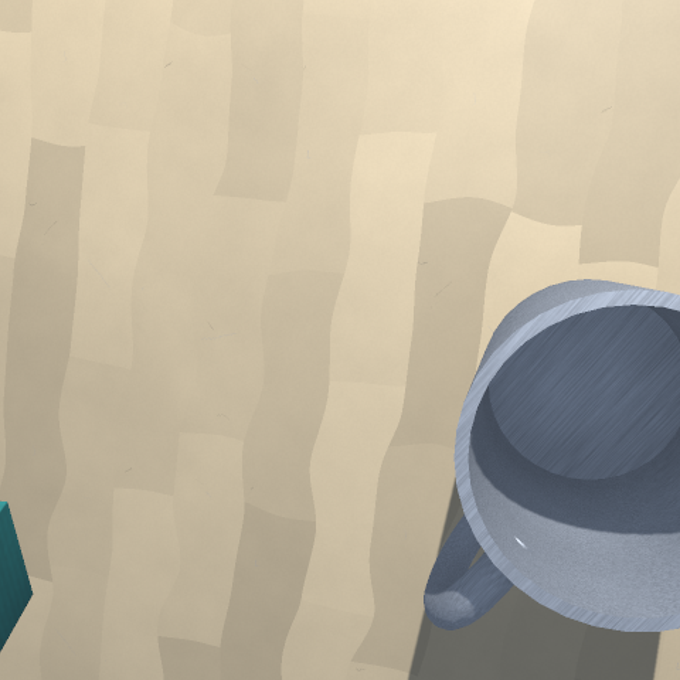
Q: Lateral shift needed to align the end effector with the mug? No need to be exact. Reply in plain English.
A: I'd say 9cm to the right.
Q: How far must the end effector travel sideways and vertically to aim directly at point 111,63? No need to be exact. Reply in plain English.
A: Jog 9cm to the left and 6cm up.
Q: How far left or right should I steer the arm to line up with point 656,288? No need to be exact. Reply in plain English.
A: That's 10cm to the right.
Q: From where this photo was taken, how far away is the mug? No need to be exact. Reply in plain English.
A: The camera is 23cm from the mug.
